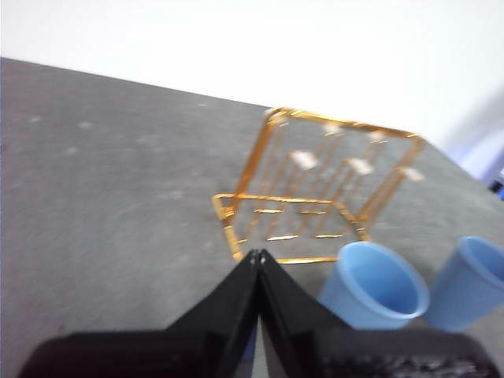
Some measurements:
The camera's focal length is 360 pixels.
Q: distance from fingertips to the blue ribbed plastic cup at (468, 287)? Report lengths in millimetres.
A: 374 millimetres
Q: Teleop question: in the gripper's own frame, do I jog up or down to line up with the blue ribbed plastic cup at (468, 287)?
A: down
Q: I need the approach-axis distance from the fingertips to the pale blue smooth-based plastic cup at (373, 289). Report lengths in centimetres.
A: 19.1 centimetres
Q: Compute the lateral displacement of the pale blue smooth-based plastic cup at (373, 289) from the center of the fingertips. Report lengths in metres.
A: right by 0.117 metres
